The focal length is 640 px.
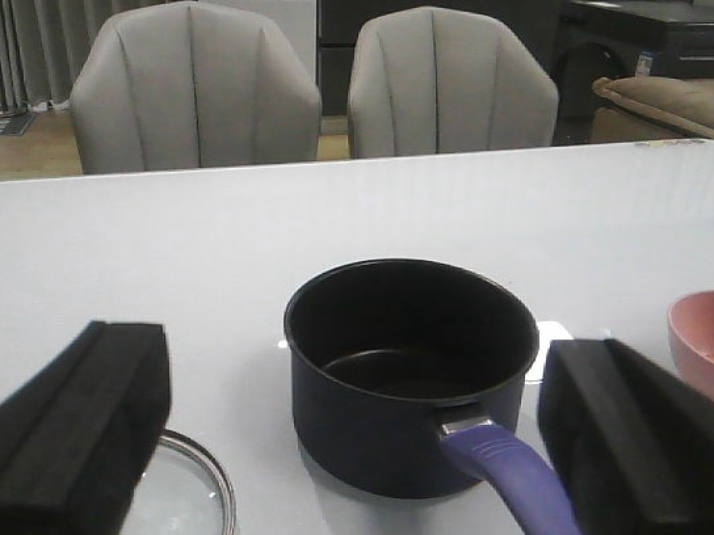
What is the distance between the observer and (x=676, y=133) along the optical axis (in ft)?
5.392

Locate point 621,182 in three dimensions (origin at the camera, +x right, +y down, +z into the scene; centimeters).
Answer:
(38.0, -12.2, 92.2)

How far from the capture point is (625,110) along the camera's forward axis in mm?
1796

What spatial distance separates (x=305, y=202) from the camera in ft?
2.698

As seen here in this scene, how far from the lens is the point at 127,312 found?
58.9 cm

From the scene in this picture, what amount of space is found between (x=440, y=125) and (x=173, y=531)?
47.08 inches

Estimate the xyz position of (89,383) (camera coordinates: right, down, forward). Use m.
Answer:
(-0.037, 0.016, 0.090)

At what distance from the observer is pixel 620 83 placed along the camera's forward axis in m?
1.837

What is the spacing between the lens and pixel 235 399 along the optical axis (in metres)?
0.492

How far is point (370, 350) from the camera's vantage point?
1.751ft

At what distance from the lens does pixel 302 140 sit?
1.307 metres

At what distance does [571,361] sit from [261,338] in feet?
1.560

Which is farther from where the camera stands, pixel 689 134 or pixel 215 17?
pixel 689 134

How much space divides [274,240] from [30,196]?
33.2cm

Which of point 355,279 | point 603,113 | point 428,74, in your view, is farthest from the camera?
point 603,113

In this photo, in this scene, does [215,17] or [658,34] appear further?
[658,34]

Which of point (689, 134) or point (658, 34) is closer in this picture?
point (689, 134)

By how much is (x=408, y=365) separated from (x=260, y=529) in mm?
180

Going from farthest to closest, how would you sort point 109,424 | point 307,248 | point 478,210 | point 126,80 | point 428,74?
point 428,74 > point 126,80 > point 478,210 > point 307,248 > point 109,424

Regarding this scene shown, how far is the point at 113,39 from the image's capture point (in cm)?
122.9

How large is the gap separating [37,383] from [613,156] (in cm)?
106.3

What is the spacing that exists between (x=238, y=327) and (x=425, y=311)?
17.1 centimetres

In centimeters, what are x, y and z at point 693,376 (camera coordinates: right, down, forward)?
(24.2, 7.8, 47.1)
